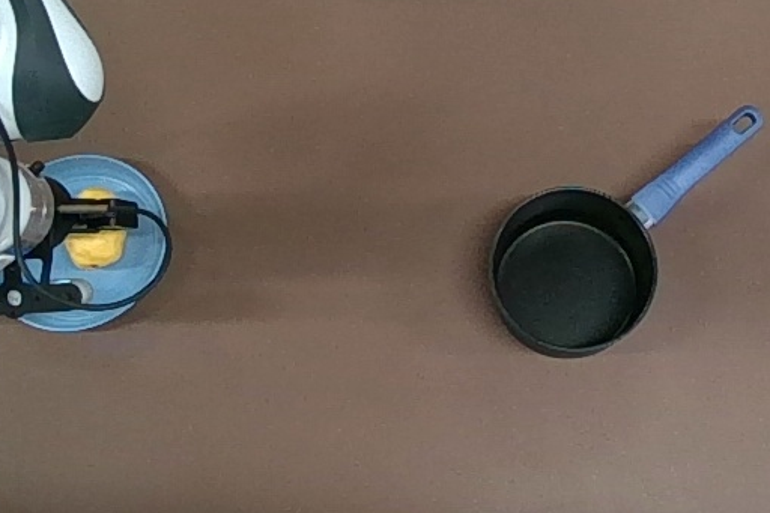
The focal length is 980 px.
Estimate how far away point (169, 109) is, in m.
1.140
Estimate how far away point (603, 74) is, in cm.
115.4
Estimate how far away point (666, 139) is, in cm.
112.9
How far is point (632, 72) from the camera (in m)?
1.155
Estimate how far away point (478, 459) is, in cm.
101.2
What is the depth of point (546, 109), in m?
1.142
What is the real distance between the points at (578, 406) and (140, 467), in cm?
45.7
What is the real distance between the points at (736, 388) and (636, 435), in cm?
11.8
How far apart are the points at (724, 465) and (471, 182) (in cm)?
40.3
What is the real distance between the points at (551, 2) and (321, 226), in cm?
38.7
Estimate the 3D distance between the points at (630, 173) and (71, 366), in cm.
64.6
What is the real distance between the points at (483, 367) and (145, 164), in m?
0.449
